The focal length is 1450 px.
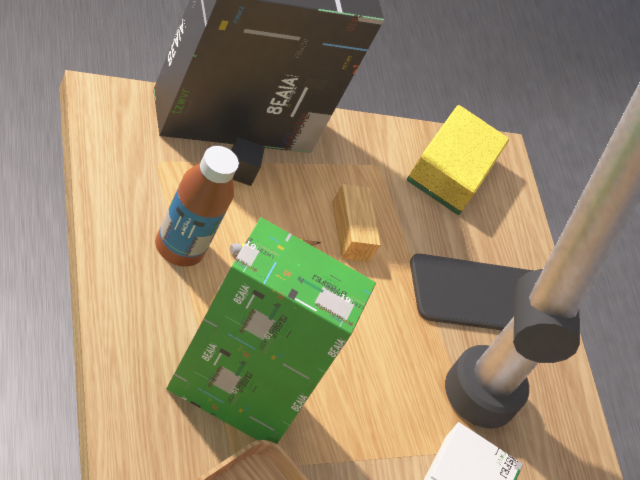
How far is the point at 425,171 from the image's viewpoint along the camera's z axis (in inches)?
57.25

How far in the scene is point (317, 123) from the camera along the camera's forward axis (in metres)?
1.41

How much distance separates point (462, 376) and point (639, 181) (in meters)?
0.30

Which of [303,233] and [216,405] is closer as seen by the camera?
[216,405]

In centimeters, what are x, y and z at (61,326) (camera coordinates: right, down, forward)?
(-38.0, 12.7, 213.7)

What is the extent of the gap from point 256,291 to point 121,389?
7.11 inches

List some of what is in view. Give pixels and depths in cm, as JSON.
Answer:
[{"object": "block", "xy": [356, 223], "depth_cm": 137.4}, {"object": "cube", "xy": [247, 160], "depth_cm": 137.2}]

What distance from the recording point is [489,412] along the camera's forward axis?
1294 millimetres

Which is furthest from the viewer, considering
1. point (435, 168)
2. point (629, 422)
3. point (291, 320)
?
point (629, 422)

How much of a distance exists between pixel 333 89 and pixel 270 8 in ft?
0.43

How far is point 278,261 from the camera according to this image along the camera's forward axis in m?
1.11

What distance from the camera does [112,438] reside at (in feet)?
3.85

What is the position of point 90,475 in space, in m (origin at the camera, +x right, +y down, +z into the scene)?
(-0.182, 0.186, 1.149)

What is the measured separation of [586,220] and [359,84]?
1.59 m

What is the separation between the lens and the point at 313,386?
1.15 meters

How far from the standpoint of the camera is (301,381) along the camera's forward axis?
3.769 ft

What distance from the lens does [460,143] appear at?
1.48 metres

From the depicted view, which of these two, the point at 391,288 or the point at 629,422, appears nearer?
the point at 391,288
